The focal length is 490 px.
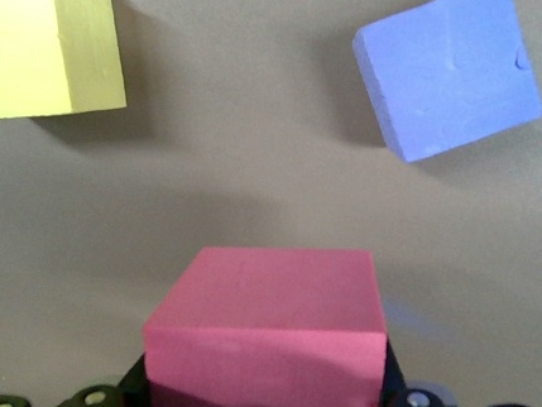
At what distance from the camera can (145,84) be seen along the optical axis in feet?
0.868

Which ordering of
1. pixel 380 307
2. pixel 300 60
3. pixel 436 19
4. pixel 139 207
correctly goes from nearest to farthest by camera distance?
pixel 380 307
pixel 436 19
pixel 300 60
pixel 139 207

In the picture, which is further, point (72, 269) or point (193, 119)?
point (72, 269)

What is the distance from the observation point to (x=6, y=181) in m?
0.287

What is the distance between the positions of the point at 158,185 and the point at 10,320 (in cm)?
12.7

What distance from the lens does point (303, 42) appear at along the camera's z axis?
25.0cm

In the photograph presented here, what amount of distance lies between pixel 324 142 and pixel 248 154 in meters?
0.042

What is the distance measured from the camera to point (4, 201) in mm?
290

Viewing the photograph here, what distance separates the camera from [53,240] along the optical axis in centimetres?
29.1

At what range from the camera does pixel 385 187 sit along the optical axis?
0.859 ft

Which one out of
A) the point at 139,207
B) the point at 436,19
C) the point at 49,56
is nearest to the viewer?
the point at 436,19

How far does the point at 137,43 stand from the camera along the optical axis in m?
0.260

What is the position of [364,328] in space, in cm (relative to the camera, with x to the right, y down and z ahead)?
(2.2, 3.0, 11.7)

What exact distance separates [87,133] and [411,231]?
0.186 metres

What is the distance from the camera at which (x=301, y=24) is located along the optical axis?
24.8 cm

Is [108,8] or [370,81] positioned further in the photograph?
[108,8]

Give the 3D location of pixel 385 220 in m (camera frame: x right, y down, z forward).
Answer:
(0.063, 0.009, 0.266)

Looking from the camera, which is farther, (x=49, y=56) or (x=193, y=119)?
(x=193, y=119)

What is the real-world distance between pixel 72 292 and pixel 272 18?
0.194m

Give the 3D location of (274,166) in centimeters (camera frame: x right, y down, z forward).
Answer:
(0.2, -2.0, 26.6)

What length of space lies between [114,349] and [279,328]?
216 millimetres

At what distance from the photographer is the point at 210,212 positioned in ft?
0.908

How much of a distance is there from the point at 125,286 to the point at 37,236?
0.191 feet
